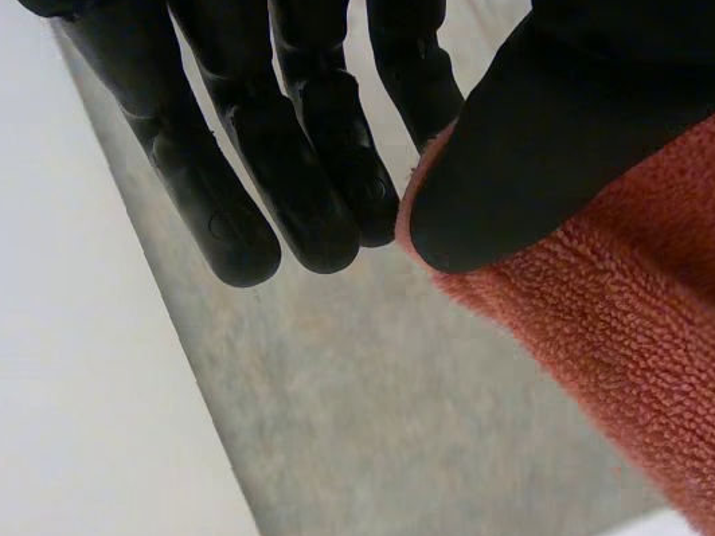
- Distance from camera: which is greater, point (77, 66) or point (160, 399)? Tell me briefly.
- Comparing point (77, 66) with point (160, 399), the object at greater depth is point (77, 66).
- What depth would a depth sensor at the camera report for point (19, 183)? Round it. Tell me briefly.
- From where the picture was taken, point (19, 183) is about 68 cm away.
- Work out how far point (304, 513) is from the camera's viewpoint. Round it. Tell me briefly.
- The distance between the lens and point (304, 513) is 70 cm.
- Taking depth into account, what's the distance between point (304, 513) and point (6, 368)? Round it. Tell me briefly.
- The direct distance between point (304, 513) and point (6, 368) works out to 40 cm.
